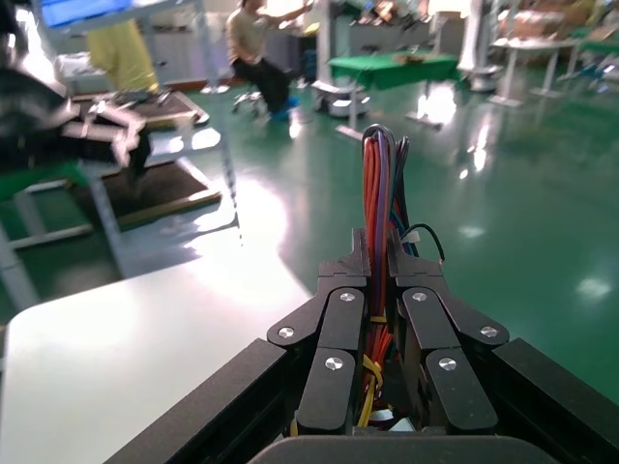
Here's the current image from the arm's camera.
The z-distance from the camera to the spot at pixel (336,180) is 112.4 inches.
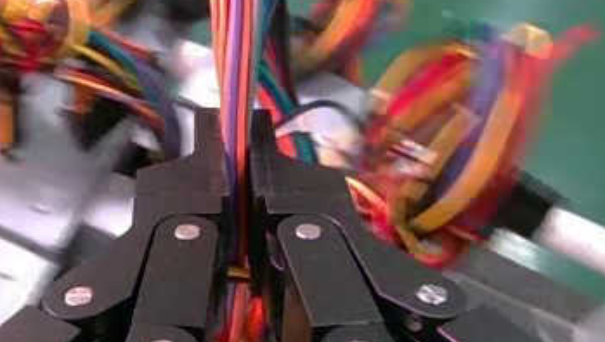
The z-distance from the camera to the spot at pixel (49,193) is 10.8 inches.
